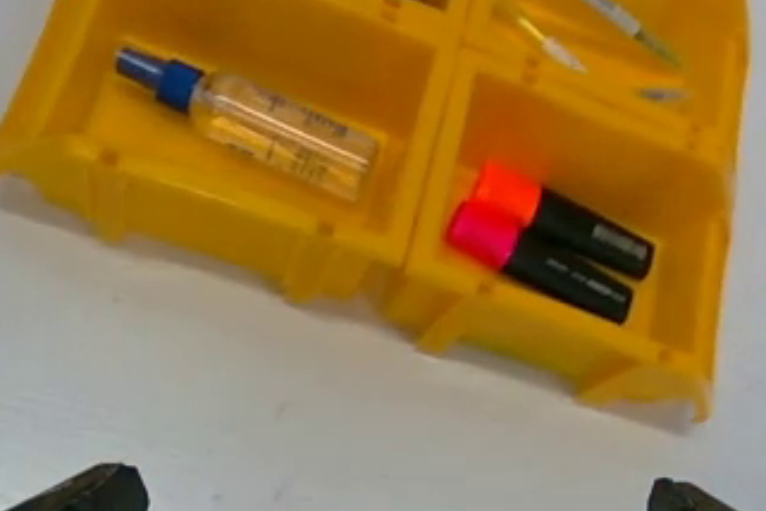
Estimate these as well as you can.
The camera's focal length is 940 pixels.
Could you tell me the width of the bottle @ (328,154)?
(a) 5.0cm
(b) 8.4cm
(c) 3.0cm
(c) 3.0cm
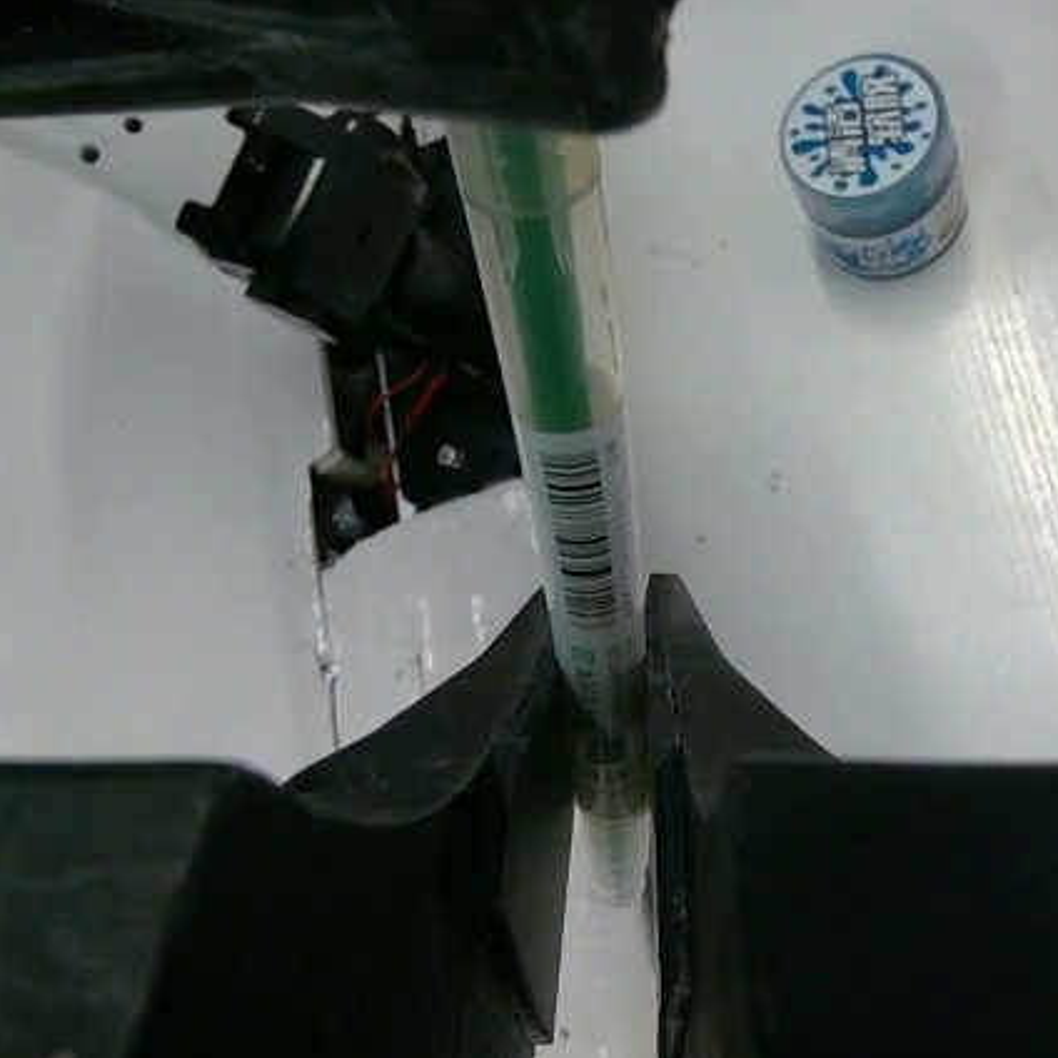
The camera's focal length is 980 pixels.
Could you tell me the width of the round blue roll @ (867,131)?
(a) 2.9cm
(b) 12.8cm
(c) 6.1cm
(c) 6.1cm
